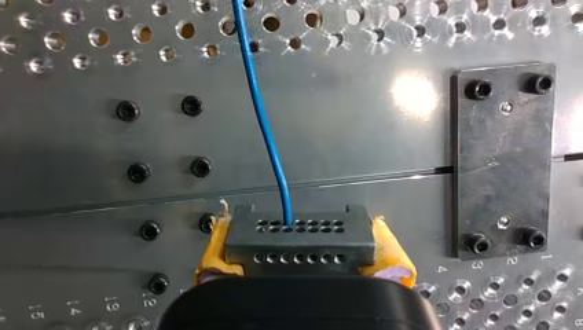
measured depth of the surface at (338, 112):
207mm.
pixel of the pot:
No pot in view.
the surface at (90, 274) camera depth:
218mm.
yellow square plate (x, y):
Can't see any yellow square plate.
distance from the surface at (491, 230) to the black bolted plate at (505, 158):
39mm.
